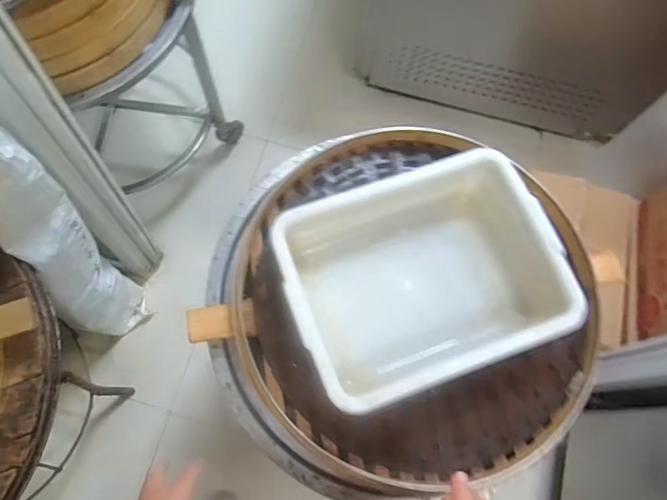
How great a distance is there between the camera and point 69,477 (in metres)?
1.21

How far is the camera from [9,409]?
69.7 cm

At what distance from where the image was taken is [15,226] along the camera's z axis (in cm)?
72.9

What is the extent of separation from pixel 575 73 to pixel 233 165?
1.00m

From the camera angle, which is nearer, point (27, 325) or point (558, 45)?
point (27, 325)

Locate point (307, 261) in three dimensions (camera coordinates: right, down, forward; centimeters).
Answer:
(-3.9, 1.6, 74.3)

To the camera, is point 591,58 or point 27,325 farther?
point 591,58

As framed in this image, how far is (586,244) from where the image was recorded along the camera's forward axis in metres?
1.27

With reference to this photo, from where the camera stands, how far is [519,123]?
1660mm

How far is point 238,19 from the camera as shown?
89.38 inches

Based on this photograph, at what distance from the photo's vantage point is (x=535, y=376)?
740mm

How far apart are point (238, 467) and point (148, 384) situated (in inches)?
12.51

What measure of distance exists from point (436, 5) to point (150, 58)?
0.76 metres

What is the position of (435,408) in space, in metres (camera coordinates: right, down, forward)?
(0.134, 0.211, 0.695)

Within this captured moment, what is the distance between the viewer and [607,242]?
1.31m

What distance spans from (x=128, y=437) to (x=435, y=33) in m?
1.32

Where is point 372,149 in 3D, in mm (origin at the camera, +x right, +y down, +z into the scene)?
(61, -162, 827)

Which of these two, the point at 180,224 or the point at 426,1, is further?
the point at 180,224

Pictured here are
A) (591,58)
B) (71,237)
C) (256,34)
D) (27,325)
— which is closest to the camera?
(27,325)

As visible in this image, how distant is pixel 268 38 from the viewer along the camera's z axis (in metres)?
2.32

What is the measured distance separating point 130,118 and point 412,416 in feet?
3.84

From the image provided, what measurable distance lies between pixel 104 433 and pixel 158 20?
0.98m

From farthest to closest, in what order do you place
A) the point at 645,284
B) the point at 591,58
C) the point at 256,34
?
1. the point at 256,34
2. the point at 591,58
3. the point at 645,284
